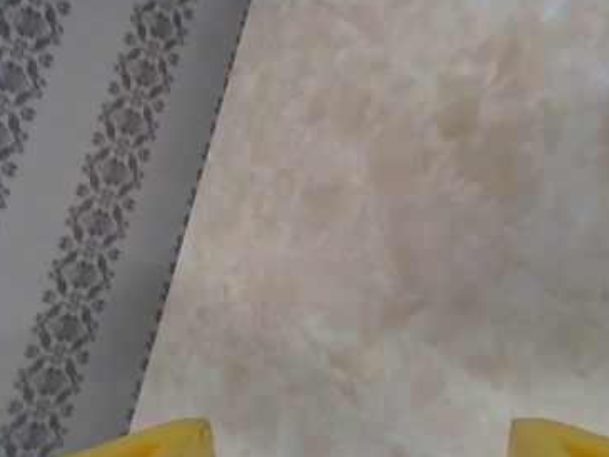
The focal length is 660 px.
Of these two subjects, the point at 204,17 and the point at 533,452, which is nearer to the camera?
the point at 533,452

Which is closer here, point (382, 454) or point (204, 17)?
point (382, 454)

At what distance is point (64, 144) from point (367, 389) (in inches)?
17.34

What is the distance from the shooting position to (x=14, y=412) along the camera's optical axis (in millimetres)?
722

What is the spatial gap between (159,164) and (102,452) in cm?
73.2

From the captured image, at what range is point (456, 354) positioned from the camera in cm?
42.9

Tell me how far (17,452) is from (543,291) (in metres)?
0.59

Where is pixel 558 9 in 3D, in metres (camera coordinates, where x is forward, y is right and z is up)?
(0.431, 0.174, 0.150)

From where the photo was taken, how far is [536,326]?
390 millimetres

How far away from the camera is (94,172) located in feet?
2.45

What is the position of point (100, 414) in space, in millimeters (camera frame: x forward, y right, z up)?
(780, -232, -213)

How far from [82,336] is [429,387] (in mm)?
458

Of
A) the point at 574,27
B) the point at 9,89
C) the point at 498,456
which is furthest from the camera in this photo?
the point at 9,89

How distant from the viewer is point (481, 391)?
0.41 metres

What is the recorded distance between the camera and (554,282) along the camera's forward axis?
1.270 feet

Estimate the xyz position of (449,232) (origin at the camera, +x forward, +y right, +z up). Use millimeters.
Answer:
(458, 103, -3)

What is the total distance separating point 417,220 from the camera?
1.585 ft

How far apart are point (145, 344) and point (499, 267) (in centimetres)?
51.0

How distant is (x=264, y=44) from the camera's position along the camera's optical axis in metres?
0.72

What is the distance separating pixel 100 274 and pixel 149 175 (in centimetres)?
12.5

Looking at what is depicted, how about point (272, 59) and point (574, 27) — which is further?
point (272, 59)

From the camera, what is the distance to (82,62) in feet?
2.37

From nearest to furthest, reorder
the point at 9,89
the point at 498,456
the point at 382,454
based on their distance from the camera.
the point at 498,456 → the point at 382,454 → the point at 9,89
